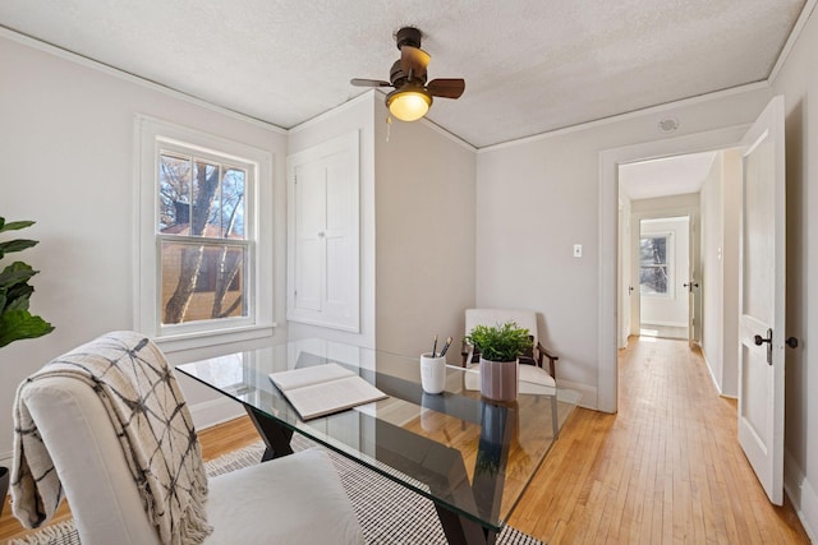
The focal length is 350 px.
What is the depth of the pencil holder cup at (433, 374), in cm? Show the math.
Endpoints: (429, 354), (429, 393)
Actual size ~ 16.4 cm
Size in the image = 393 - 354 = 39 px
Distance = focal length * actual size / size in the image = 350 * 16.4 / 39 = 147.2 cm
